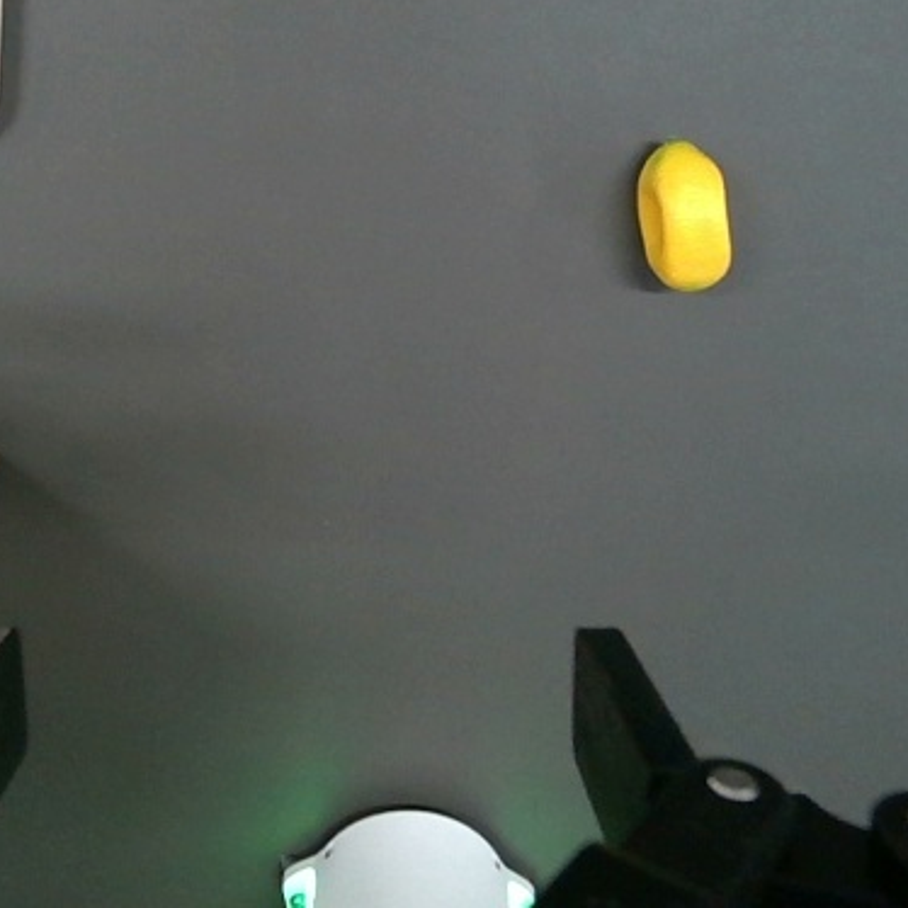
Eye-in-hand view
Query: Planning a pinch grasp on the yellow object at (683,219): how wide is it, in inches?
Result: roughly 1.8 inches
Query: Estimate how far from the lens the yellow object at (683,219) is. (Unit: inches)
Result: About 20.0 inches.
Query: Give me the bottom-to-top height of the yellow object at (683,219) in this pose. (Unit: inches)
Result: It's 2.0 inches tall.
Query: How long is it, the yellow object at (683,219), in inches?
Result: I'd guess 3.2 inches.
